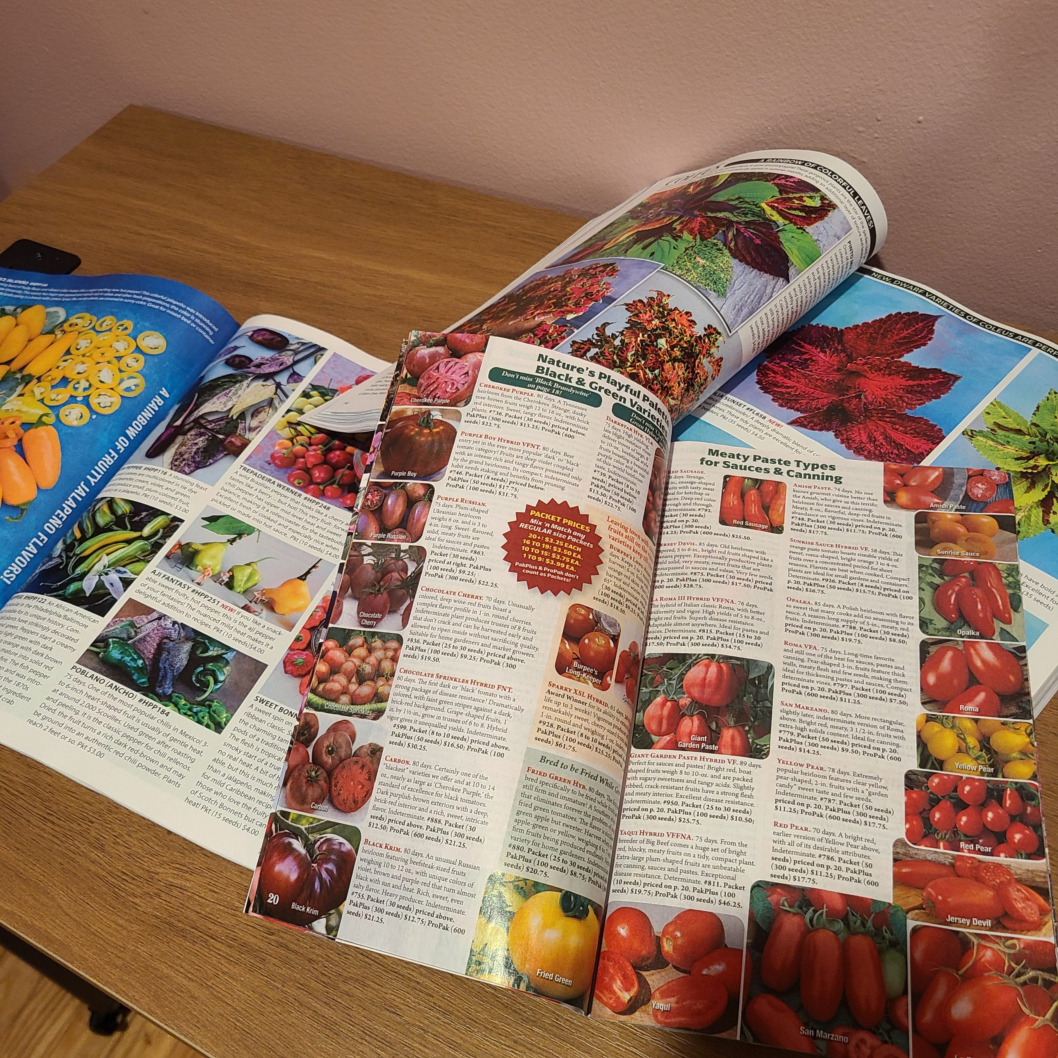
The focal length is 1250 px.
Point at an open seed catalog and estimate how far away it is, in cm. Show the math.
Pixel: (672, 699)
Edge pixels: (380, 426), (1047, 1036)
Apparent size = √((1047 − 380)² + (1036 − 426)²) = 904 px
Physical size ≈ 31.0 cm
Depth = focal length × physical size ÷ apparent size = 1250 × 31.0 ÷ 904 = 42.9 cm
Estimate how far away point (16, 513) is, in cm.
48.8
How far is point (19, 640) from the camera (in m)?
0.452
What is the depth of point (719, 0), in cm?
53.2
